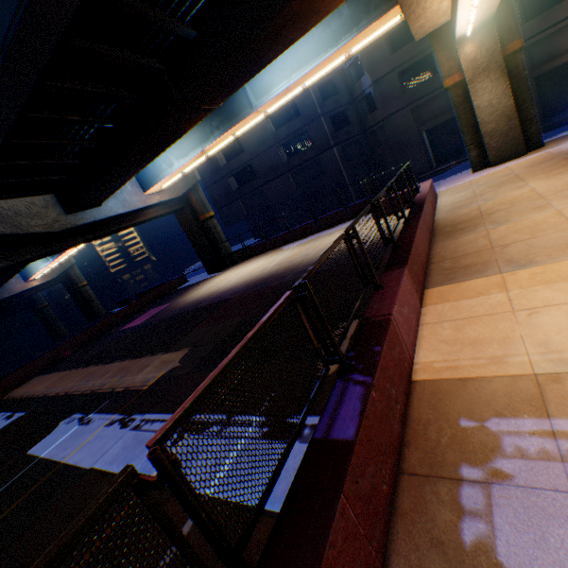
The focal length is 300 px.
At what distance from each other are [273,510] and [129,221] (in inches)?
852

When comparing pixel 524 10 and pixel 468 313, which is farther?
pixel 524 10

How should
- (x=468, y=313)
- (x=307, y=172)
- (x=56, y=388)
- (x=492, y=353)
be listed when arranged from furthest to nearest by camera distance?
(x=307, y=172) > (x=56, y=388) > (x=468, y=313) > (x=492, y=353)

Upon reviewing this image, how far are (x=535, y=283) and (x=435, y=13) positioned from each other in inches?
458

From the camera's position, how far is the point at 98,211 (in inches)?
711

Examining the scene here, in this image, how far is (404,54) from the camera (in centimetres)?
2361

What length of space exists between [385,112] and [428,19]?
15.7 m

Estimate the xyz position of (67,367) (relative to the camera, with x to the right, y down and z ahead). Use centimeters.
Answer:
(-1277, 486, 1789)

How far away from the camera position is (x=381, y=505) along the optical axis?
2.95 metres

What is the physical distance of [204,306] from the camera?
1610 centimetres

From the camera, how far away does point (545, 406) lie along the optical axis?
131 inches

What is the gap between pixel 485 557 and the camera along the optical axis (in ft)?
8.11

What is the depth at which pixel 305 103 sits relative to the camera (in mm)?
28332

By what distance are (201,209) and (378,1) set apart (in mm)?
18417

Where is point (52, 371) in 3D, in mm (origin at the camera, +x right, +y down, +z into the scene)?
(-14279, 5375, 18713)

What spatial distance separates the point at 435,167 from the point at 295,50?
19.2 m

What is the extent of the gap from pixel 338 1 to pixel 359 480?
1194 centimetres

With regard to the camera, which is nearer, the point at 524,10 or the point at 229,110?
the point at 229,110

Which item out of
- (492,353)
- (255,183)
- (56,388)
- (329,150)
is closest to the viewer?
(492,353)

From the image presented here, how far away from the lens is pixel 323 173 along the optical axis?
1212 inches

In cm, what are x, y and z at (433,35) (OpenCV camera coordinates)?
(724, -1210, 1445)

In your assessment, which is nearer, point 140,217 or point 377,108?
point 140,217

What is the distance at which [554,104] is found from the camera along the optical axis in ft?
77.6
